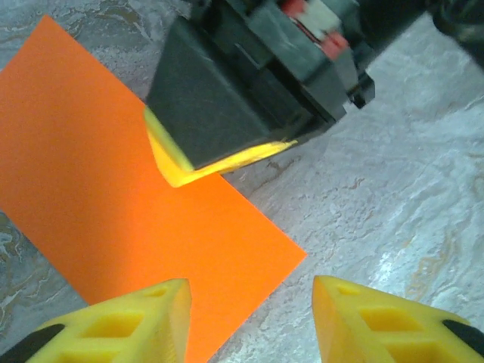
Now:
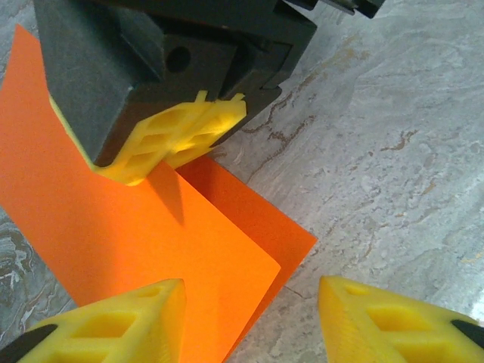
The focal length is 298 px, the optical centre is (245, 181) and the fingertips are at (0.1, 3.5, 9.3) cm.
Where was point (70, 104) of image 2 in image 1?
[184, 121]
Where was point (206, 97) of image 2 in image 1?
[284, 140]
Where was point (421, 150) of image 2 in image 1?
[366, 191]
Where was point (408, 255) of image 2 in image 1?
[355, 259]
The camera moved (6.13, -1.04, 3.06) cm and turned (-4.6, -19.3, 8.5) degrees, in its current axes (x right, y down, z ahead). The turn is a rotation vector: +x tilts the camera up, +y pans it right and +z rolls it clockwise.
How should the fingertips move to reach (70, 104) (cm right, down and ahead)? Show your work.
Match in image 1: (184, 121)
Lens distortion: small
With the camera's turn undone = (184, 121) rotated by (4.6, 19.3, -8.5) degrees = (275, 99)
Shift in x = 275 − 70 = 205 px
Pixels from centre = 275 − 245 = 30 px
Depth = (focal length × move right − pixels from centre × move ahead) ÷ shift = (298 × 6.13 − 30 × 3.06) ÷ 205 = (1826.74 − 91.8) ÷ 205 = 1734.94 ÷ 205 = 8.5 cm
Right of the camera = (x − centre x) × depth ÷ focal length = (70 − 245) × 8.5 ÷ 298 = -5.0 cm
Down from the camera = (y − centre y) × depth ÷ focal length = (104 − 181) × 8.5 ÷ 298 = -2.2 cm
Offset = (right, down, depth) − fingertips = (-5.0, -2.2, 8.5) − (0.1, 3.5, 9.3) = (-5.1, -5.7, -0.8) cm
Would closing now pinch that exact spot? no
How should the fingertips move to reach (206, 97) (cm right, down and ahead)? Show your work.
Match in image 1: (284, 140)
Lens distortion: small
With the camera's turn undone = (284, 140) rotated by (4.6, 19.3, -8.5) degrees = (387, 95)
Shift in x = 387 − 206 = 181 px
Pixels from centre = 387 − 245 = 142 px
Depth = (focal length × move right − pixels from centre × move ahead) ÷ shift = (298 × 6.13 − 142 × 3.06) ÷ 181 = (1826.74 − 434.52) ÷ 181 = 1392.22 ÷ 181 = 7.7 cm
Right of the camera = (x − centre x) × depth ÷ focal length = (206 − 245) × 7.7 ÷ 298 = -1.0 cm
Down from the camera = (y − centre y) × depth ÷ focal length = (97 − 181) × 7.7 ÷ 298 = -2.2 cm
Offset = (right, down, depth) − fingertips = (-1.0, -2.2, 7.7) − (0.1, 3.5, 9.3) = (-1.1, -5.7, -1.6) cm
Would closing now pinch that exact spot? no
